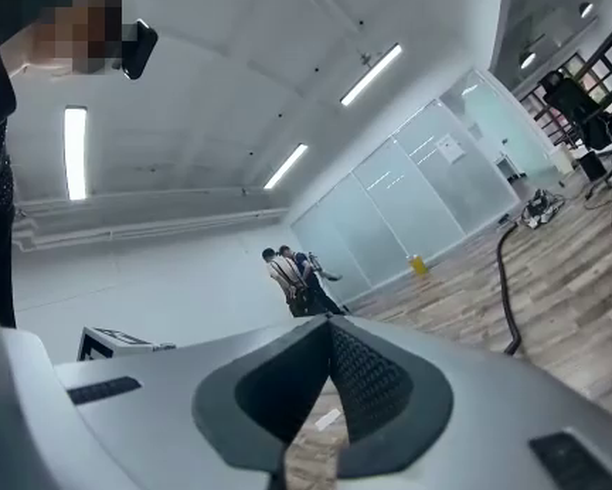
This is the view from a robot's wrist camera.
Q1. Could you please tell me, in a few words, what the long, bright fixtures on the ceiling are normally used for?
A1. Lighting the room

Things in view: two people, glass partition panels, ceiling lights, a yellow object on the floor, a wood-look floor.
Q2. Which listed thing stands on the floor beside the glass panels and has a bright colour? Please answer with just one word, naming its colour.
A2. Yellow

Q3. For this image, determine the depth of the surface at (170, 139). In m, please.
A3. 3.08

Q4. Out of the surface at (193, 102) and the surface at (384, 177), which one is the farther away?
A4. surface at (384, 177)

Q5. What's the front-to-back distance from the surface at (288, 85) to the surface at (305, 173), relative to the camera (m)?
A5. 2.00

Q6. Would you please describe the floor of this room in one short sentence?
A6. The floor has a wood-plank look in light brown and grey tones.

